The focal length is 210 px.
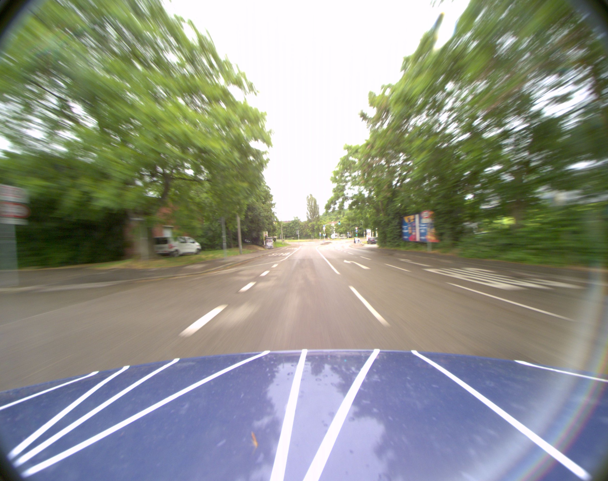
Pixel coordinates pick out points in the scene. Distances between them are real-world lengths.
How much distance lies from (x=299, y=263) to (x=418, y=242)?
1220cm

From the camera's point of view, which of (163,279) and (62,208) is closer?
(163,279)

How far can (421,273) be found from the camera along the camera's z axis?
9.58 metres

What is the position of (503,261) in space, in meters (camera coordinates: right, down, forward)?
(9.16, 0.88, 9.88)

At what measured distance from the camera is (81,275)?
10326 millimetres

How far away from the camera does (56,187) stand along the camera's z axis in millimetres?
10408

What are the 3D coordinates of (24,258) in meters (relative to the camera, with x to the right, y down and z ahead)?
(-15.62, 0.85, 11.90)

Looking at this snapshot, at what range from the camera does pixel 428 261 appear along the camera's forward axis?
531 inches

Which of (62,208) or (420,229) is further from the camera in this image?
(420,229)

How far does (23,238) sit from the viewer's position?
1159 cm

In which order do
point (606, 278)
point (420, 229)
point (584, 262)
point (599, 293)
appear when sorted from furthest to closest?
point (420, 229) → point (584, 262) → point (606, 278) → point (599, 293)

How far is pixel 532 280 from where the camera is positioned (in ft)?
24.4

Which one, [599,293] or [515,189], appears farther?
[515,189]

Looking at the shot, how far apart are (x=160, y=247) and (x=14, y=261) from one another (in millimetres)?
7288

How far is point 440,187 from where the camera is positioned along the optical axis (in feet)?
38.7

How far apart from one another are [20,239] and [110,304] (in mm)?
11455

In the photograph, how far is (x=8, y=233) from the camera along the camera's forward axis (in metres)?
11.1

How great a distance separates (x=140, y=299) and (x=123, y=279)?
4.60 m

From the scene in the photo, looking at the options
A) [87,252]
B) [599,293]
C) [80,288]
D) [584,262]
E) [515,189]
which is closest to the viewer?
[599,293]

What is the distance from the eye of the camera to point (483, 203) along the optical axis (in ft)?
43.0

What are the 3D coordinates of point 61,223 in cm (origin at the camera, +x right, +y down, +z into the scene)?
(-1397, -110, 1226)

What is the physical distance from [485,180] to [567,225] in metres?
8.12

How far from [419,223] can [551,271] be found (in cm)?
1261
